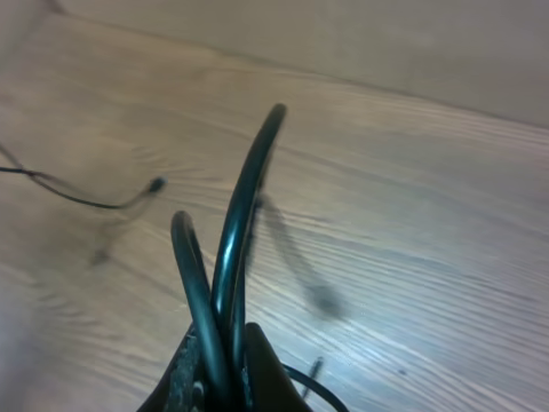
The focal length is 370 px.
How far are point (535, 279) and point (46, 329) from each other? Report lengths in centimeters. approx. 68.2 centimeters
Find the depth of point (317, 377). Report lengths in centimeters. approx. 47.1 centimeters
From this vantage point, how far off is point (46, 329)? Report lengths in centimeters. approx. 53.4 centimeters
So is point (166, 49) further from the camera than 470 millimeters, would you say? yes
